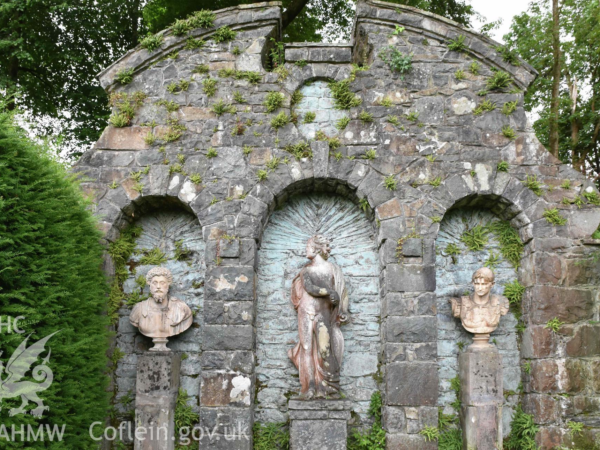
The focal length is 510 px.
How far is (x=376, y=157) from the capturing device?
18.9 ft

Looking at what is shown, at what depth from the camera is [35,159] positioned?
4159 mm

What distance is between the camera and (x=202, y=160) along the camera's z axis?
228 inches

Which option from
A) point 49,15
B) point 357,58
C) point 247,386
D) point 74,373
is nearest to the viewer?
point 74,373

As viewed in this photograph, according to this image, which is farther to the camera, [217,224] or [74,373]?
[217,224]

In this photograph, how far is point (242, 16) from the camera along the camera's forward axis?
605 cm

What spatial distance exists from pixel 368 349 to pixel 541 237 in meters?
2.26

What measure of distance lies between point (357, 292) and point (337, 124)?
196 centimetres

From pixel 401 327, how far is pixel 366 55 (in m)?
3.29

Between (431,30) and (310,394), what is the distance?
4.36m

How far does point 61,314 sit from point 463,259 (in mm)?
4278

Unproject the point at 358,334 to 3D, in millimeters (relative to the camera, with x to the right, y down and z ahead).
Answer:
(665, 1248, 5856)

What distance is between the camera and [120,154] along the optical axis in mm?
5835

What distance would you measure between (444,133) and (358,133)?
984 millimetres

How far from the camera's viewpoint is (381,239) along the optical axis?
5.70 meters

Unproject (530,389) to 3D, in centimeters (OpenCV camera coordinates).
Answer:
(245, 175, 546)

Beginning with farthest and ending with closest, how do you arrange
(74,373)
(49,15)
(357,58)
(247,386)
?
(49,15) → (357,58) → (247,386) → (74,373)

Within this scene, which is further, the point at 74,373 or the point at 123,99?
the point at 123,99

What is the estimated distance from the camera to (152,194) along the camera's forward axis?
572 centimetres

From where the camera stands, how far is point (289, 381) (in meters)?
5.76

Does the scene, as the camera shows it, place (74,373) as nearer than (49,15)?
Yes

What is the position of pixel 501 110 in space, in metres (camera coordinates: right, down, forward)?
(2.32, -1.32, 5.89)

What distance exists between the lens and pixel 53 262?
13.7 ft
